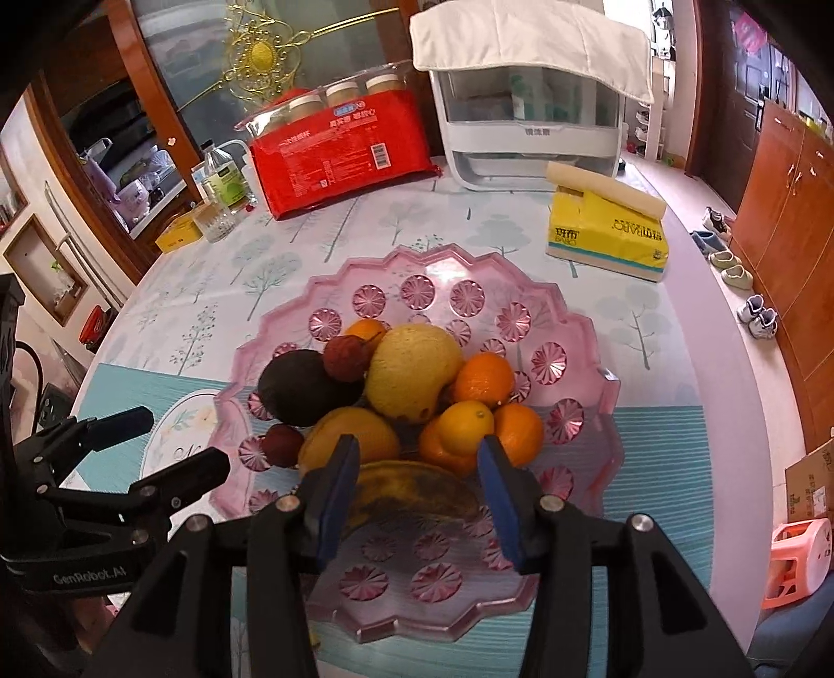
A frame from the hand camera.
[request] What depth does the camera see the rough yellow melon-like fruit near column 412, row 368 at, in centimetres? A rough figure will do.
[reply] The rough yellow melon-like fruit near column 412, row 368 sits about 20 cm away.
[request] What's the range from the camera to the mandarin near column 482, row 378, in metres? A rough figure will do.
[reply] About 0.20 m from the camera.
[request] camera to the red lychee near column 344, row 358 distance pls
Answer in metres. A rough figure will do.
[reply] Roughly 0.20 m from the viewpoint.
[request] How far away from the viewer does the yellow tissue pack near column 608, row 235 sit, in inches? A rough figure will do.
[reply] About 10 in from the camera.
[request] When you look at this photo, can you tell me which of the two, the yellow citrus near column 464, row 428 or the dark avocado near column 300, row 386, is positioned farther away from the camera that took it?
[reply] It's the dark avocado.
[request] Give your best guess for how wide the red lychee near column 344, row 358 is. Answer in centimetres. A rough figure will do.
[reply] Approximately 3 cm.
